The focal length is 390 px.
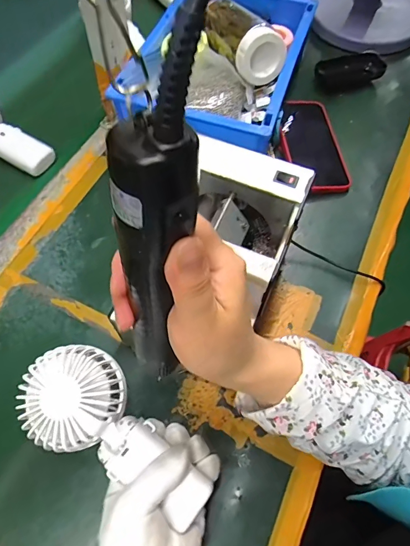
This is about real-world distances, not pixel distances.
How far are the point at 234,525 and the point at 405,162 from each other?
0.50m

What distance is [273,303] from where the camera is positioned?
17.44 inches

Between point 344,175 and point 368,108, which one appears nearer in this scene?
point 344,175

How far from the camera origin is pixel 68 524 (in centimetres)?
34.0

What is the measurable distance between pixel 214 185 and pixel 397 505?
29.6 centimetres

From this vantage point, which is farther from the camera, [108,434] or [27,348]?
[27,348]

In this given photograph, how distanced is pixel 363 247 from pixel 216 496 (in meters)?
0.33

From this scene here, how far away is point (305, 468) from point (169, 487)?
14.2 cm

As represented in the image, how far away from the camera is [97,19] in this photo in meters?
0.46

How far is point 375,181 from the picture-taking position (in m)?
0.52

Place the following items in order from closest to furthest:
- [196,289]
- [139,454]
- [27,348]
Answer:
[196,289] → [139,454] → [27,348]

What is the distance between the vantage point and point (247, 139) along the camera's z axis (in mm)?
465

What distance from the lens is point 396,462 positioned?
12.21 inches

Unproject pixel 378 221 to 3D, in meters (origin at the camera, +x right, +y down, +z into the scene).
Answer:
(0.223, -0.066, 0.495)

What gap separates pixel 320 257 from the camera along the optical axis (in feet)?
1.51

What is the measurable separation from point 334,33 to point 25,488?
785 mm

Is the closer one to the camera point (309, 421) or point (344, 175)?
point (309, 421)

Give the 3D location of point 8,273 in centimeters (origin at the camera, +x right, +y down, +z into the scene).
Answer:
(-23.3, 0.0, 45.7)

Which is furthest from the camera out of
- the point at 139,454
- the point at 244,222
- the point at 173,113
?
the point at 244,222

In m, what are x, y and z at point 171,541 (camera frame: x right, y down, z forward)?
(-0.025, 0.201, 0.287)

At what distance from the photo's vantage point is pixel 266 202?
34.5cm

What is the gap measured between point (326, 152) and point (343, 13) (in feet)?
1.09

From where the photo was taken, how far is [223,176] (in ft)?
1.11
